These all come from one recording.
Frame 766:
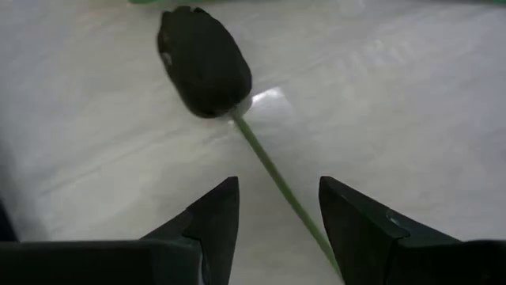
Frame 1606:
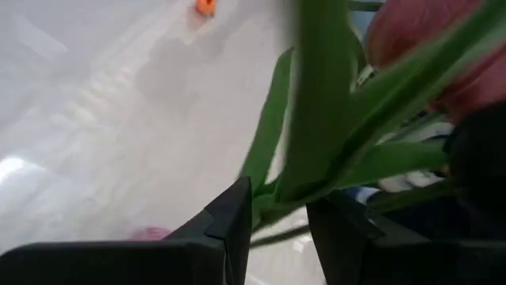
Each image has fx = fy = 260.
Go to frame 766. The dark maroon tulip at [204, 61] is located 7.5 centimeters from the end effector's fingertips.
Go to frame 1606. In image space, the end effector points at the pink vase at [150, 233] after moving down.
